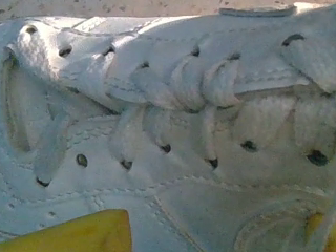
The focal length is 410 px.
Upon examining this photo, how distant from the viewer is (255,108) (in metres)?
0.074

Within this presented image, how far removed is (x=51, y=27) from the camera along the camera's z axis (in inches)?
4.55

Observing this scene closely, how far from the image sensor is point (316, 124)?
0.069 metres

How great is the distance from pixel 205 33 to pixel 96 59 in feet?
0.092

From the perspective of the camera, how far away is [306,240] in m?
0.087

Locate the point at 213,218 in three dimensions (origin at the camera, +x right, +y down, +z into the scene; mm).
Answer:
(11, 22, 99)

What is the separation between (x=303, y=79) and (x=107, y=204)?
0.216ft

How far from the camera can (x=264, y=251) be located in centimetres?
9.7

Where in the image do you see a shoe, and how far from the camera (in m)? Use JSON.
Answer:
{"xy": [182, 120], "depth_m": 0.089}

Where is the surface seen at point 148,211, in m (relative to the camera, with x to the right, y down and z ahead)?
(-0.005, 0.022, 0.109)

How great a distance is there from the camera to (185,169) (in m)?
0.095

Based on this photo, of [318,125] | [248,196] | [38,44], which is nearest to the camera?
[318,125]

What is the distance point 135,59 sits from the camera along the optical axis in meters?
0.098

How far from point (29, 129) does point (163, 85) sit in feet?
0.153

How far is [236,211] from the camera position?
3.71 inches

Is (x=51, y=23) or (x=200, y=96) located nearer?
(x=200, y=96)

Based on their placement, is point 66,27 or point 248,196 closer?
point 248,196

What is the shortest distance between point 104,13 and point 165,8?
0.094 ft
